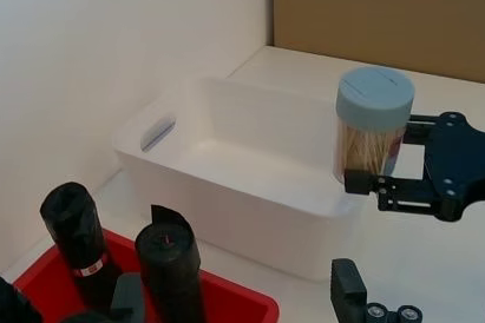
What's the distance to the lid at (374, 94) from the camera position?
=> 31.3 centimetres
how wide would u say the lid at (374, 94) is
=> 4.8 centimetres
